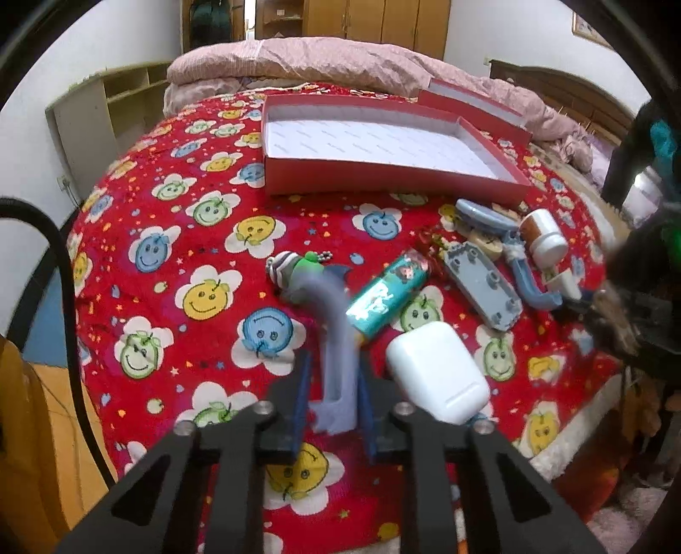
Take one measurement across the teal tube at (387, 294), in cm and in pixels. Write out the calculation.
True span ≈ 2.3 cm
Edge pixels: (372, 279), (401, 309)
Span in pixels = √((401 - 372)² + (309 - 279)²) = 42 px
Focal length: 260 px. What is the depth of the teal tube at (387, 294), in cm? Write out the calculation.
Depth = focal length · true span / span in pixels = 260 · 2.3 / 42 = 14.2 cm
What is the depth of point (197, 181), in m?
0.19
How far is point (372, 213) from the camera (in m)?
0.19
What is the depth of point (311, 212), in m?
0.18
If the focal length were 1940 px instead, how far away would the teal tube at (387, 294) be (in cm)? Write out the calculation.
Depth = focal length · true span / span in pixels = 1940 · 2.3 / 42 = 106.2 cm
